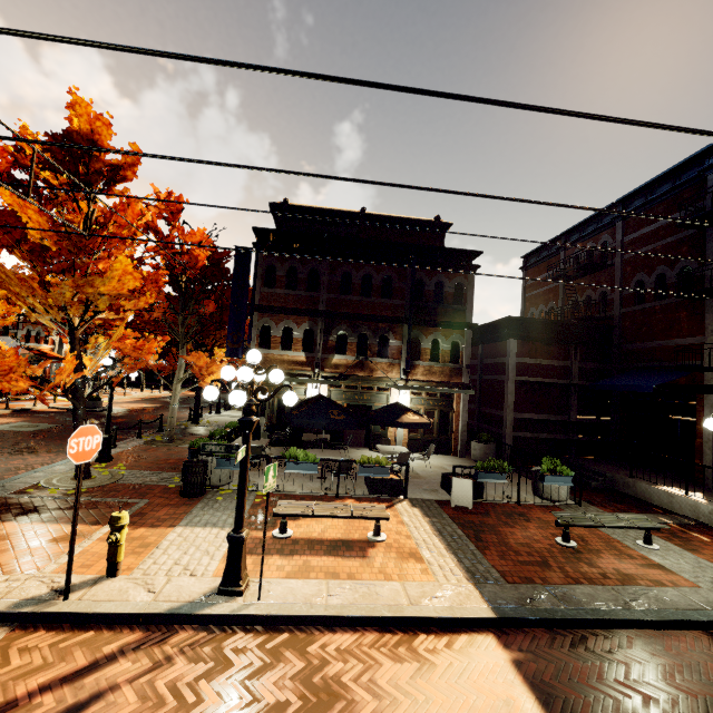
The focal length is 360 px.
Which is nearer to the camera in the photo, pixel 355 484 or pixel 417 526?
pixel 417 526

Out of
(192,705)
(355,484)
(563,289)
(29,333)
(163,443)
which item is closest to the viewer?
(192,705)

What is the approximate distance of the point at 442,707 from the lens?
3.89 meters

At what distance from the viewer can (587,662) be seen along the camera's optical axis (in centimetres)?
470

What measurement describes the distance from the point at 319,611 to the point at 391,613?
3.44 feet

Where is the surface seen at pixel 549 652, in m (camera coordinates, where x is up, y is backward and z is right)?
(-4.01, -4.83, 2.62)

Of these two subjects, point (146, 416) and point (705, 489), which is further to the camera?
point (146, 416)

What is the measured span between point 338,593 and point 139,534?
4285 mm

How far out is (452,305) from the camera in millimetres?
17031

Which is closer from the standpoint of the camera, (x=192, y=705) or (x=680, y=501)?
(x=192, y=705)

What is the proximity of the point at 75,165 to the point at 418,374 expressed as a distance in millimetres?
14214

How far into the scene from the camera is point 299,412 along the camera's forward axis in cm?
1113

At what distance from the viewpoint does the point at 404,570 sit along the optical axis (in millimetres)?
6410

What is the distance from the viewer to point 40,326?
98.3 feet

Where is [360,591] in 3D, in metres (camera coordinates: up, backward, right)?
(-3.73, -5.67, 0.06)

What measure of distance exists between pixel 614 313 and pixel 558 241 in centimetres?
683

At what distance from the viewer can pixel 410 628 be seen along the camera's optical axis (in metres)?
5.09

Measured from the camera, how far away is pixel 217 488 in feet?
32.1

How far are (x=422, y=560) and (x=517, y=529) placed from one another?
322 cm

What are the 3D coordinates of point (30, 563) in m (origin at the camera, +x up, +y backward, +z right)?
(-3.37, -5.82, -5.32)

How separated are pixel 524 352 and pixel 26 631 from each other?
17.1 metres

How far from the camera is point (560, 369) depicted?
1639 cm

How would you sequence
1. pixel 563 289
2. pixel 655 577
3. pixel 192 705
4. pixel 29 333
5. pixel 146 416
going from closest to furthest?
1. pixel 192 705
2. pixel 655 577
3. pixel 563 289
4. pixel 146 416
5. pixel 29 333
